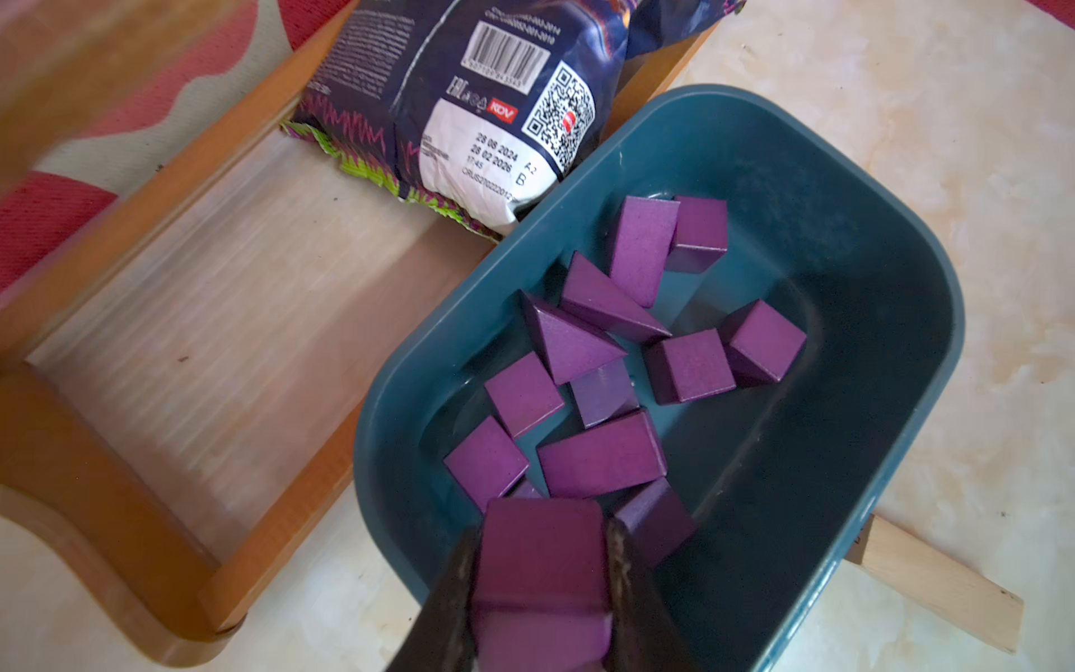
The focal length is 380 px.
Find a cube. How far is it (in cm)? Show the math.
Location: (487, 463)
Edges: (464, 439), (509, 488)
Size in the image = √((509 − 464)² + (488 − 439)²) = 67 px
True size ≈ 2.9 cm
Depth = focal length × true size ÷ size in the image = 380 × 2.9 ÷ 67 = 16.4 cm
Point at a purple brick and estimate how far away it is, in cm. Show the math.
Location: (647, 215)
Edges: (613, 241), (666, 256)
Size in the image = √((666 − 613)² + (256 − 241)²) = 55 px
True size ≈ 2.9 cm
Depth = focal length × true size ÷ size in the image = 380 × 2.9 ÷ 55 = 20.0 cm
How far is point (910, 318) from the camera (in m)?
0.165
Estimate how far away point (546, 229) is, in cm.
16.6
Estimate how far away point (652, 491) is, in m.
0.181
